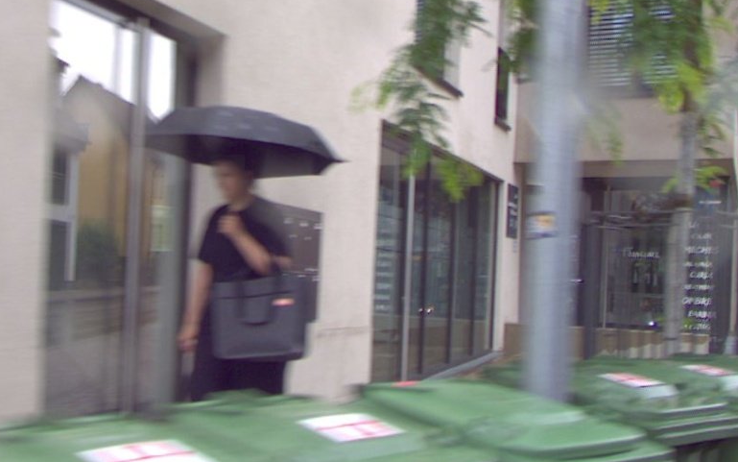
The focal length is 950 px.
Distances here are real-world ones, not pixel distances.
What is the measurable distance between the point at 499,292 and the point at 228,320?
35.3ft

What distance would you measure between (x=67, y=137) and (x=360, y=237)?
304 centimetres

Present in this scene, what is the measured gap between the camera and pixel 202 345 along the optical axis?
467cm

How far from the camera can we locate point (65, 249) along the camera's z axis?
7.53m

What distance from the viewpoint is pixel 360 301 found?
928cm

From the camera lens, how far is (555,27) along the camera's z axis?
123 inches

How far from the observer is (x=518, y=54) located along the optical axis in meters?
5.85

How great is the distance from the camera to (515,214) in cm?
1561

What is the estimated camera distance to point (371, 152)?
31.0 feet

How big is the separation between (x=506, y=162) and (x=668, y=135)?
2252 mm

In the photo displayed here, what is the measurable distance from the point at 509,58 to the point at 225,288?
7.48 feet

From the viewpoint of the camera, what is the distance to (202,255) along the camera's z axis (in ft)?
15.9

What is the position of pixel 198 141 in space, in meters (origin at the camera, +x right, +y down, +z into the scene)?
(-0.88, -0.45, 4.86)

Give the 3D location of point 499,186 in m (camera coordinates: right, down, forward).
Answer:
(1.91, -0.63, 15.07)

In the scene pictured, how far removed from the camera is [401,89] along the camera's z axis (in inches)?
207

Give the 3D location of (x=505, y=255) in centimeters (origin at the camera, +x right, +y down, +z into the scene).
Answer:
(199, 38, 1502)
